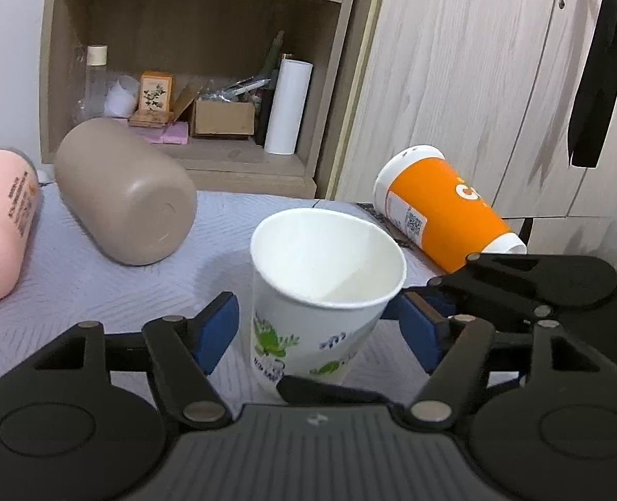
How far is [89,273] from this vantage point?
0.725ft

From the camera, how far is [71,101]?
577 mm

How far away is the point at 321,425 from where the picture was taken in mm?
60

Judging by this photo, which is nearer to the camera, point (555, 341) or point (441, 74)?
point (555, 341)

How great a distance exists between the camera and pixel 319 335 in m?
0.14

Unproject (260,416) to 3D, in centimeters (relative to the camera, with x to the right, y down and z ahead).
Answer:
(-0.8, 2.9, 6.2)

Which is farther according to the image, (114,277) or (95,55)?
(95,55)

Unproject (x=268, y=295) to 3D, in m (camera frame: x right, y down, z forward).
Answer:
(-0.015, 0.017, 0.141)

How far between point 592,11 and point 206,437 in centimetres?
98.7

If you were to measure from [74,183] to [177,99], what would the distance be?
24.43 inches

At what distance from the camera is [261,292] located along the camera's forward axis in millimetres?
146

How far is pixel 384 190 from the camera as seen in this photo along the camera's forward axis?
34.1 cm

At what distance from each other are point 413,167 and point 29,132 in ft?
3.12

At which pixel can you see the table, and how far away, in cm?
[50, 304], 19.1 cm

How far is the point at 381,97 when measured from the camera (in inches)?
22.42

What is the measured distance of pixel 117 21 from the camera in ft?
2.09

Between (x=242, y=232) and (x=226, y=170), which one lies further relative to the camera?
(x=226, y=170)

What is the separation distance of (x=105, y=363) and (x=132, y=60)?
2.719ft
